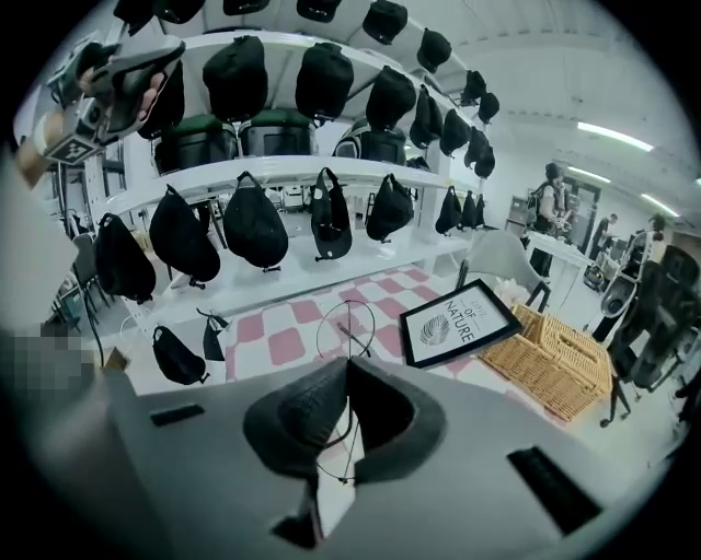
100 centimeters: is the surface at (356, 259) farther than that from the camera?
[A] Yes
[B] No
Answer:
B
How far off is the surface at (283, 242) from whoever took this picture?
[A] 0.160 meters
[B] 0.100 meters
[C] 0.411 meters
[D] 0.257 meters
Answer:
C
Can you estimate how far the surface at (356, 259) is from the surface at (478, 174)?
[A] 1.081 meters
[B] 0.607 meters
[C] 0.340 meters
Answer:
A
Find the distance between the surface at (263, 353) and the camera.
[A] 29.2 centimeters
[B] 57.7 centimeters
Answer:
A
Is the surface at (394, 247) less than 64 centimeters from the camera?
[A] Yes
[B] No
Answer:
B
